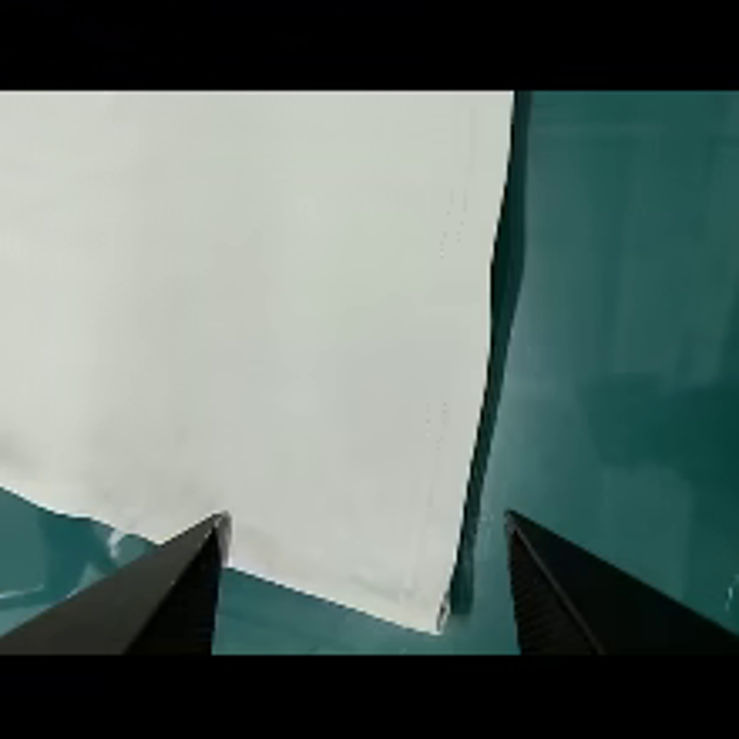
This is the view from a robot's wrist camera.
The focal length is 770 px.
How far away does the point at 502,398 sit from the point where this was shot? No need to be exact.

29 centimeters

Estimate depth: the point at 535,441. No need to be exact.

29 centimeters

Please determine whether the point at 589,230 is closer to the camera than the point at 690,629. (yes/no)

No

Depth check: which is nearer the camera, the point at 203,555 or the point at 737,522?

The point at 203,555

